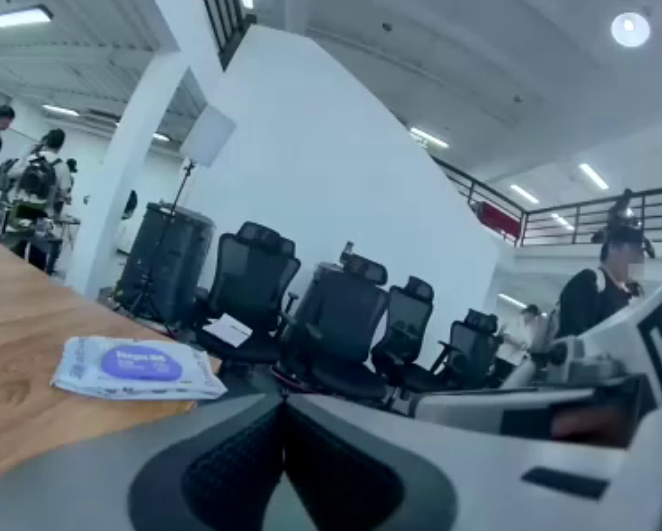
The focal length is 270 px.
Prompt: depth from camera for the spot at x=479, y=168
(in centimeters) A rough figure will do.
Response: 681 centimeters

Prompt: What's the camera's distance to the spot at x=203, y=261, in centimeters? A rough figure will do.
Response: 225 centimeters

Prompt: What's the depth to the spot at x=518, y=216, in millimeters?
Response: 5478 millimeters

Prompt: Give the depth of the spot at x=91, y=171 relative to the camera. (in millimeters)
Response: 3813 millimeters

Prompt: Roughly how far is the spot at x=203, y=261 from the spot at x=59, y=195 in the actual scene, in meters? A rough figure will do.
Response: 1.71 meters

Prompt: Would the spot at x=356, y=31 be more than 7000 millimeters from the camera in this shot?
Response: no

